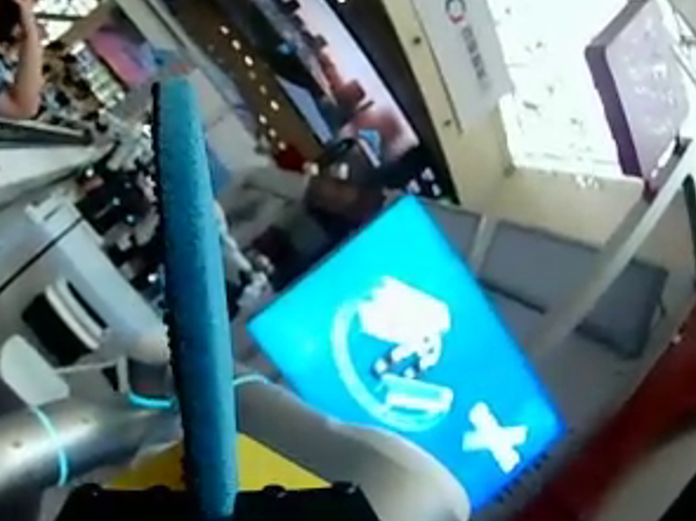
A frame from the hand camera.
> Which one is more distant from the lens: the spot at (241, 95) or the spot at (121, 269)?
spot at (241, 95)
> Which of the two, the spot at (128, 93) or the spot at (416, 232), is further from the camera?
spot at (128, 93)
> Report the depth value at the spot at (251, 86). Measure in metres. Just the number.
6.60
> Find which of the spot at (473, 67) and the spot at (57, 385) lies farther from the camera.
spot at (473, 67)
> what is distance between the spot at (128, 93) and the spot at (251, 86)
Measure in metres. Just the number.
1.71
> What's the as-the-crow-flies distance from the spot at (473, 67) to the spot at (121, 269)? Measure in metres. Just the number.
5.90
